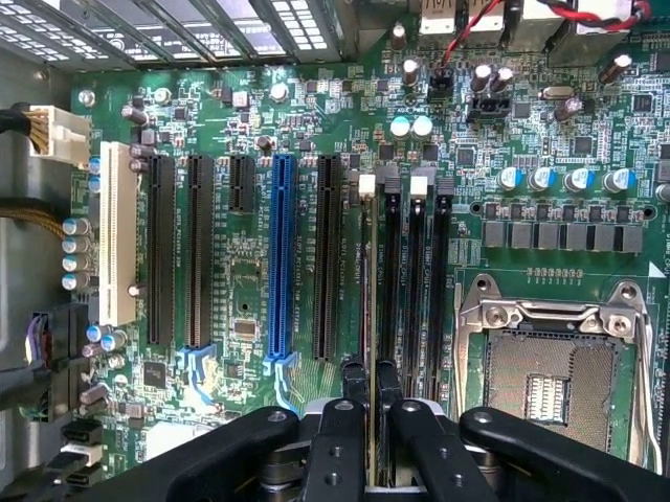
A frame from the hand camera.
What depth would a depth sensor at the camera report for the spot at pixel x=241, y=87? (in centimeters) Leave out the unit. 19
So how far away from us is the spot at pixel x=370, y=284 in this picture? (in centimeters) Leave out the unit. 18
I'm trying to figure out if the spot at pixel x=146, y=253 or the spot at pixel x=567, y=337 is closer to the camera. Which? spot at pixel x=567, y=337
